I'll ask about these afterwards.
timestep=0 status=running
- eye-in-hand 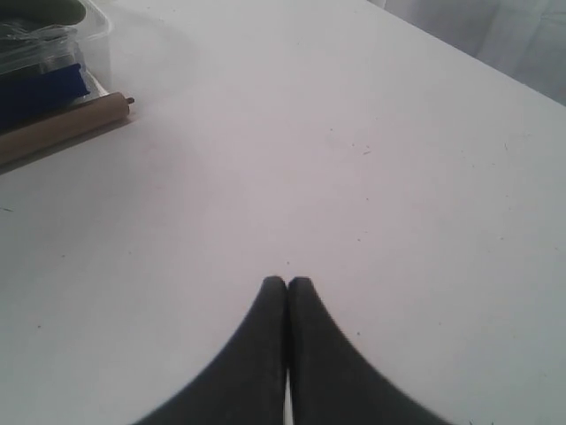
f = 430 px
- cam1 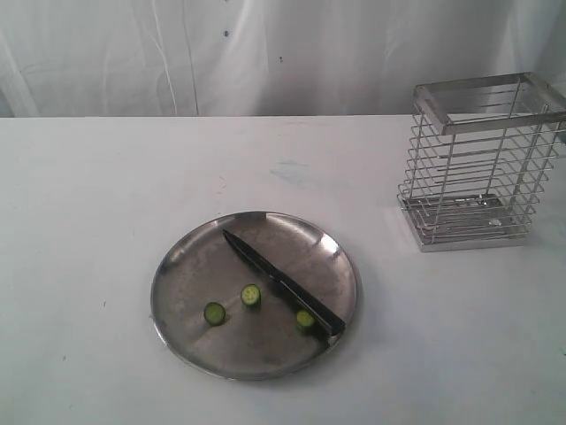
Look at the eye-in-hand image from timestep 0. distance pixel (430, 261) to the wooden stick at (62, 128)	341 millimeters
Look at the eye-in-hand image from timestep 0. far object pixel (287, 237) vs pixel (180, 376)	Pixel (287, 237)
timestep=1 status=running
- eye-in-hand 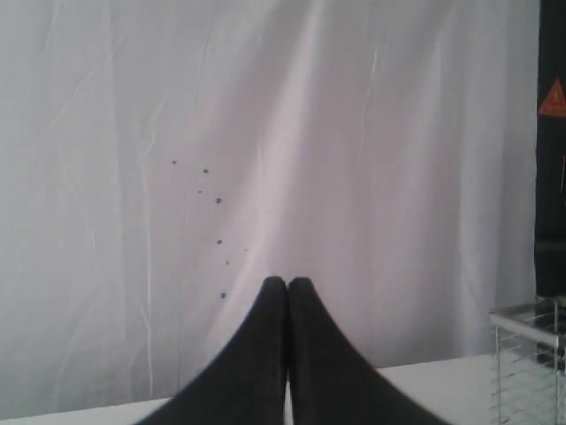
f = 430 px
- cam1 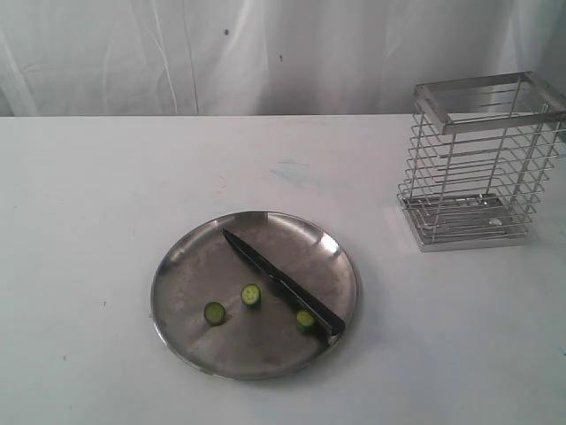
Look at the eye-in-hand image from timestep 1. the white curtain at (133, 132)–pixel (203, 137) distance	113 millimeters
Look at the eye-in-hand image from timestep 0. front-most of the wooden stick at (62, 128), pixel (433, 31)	The wooden stick at (62, 128)
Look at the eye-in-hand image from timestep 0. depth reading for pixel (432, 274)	356 millimeters
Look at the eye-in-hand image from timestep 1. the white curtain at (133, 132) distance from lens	722 millimeters
